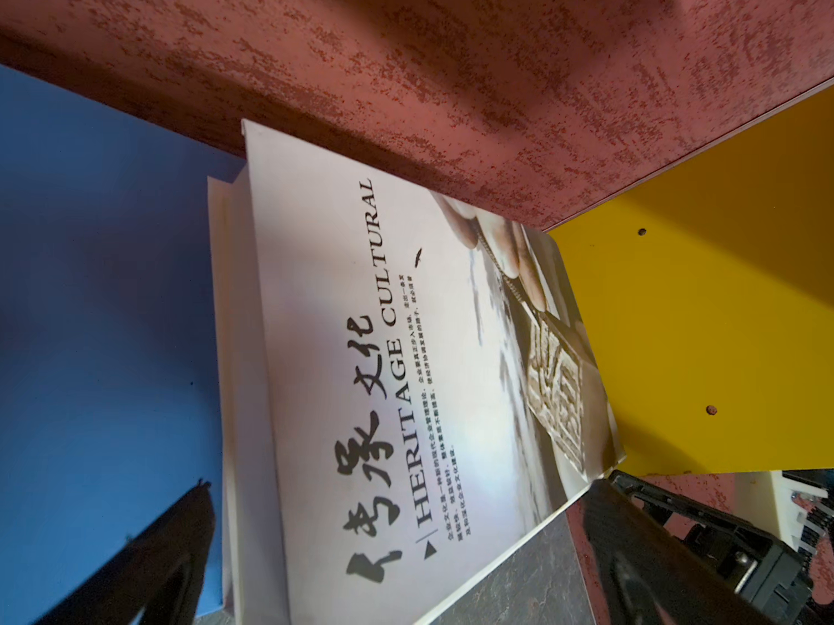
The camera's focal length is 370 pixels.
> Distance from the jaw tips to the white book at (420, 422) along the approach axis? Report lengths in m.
About 0.048 m
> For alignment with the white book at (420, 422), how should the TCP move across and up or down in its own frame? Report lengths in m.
Right by 0.008 m; down by 0.023 m
